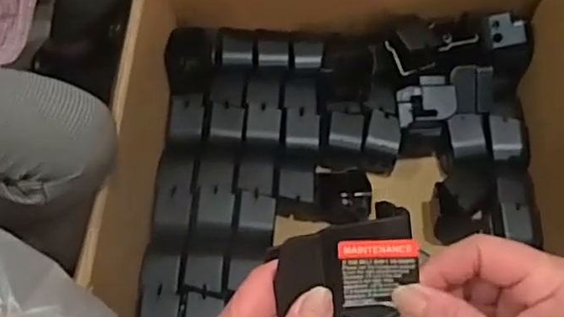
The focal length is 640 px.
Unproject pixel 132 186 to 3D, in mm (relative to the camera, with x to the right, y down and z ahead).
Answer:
(-196, 36, 835)

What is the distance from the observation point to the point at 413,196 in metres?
1.008

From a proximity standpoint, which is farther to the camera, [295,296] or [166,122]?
[166,122]

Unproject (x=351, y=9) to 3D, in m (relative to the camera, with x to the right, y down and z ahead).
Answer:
(0.112, -0.242, 1.018)

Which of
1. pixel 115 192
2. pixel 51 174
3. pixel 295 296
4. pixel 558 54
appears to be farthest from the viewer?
pixel 558 54

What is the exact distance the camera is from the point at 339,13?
1.023 meters

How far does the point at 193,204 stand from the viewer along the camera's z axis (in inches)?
36.54

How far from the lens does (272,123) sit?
97.8 centimetres

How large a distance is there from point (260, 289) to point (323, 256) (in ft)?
0.108

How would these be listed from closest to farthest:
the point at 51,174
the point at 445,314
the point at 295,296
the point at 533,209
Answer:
the point at 445,314, the point at 295,296, the point at 51,174, the point at 533,209

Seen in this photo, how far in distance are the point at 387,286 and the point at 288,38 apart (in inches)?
32.10

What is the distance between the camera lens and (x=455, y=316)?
0.265m

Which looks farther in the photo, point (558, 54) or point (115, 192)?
point (558, 54)

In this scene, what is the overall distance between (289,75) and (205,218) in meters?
0.270

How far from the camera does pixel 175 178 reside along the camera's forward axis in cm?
94.6

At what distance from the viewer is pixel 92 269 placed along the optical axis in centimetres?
67.8

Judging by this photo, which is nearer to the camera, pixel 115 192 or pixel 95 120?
pixel 95 120

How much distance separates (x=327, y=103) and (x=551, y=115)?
1.068 feet

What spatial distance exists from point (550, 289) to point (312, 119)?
0.736 m

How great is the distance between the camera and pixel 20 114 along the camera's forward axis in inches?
25.06

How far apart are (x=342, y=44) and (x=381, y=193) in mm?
252

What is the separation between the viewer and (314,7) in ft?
3.346

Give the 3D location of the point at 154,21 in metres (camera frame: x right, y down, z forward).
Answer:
(-0.174, -0.188, 0.860)
